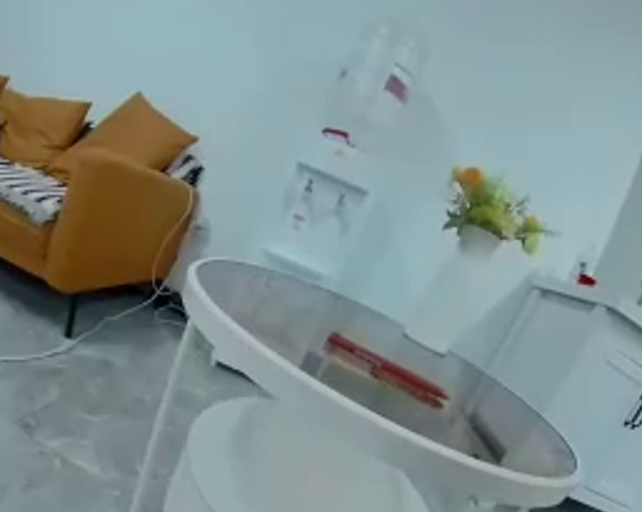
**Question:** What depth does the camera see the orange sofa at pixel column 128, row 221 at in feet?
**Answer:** 3.5 feet

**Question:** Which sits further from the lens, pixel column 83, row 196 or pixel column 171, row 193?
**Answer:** pixel column 171, row 193

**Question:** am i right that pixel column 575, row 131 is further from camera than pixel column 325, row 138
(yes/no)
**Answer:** yes

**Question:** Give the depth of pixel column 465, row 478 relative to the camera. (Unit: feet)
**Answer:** 0.8 feet

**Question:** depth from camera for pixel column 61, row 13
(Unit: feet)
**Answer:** 5.0 feet

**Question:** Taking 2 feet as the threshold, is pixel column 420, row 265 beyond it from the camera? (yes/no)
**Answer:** yes

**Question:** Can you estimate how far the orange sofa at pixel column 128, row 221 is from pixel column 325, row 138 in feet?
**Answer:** 2.2 feet

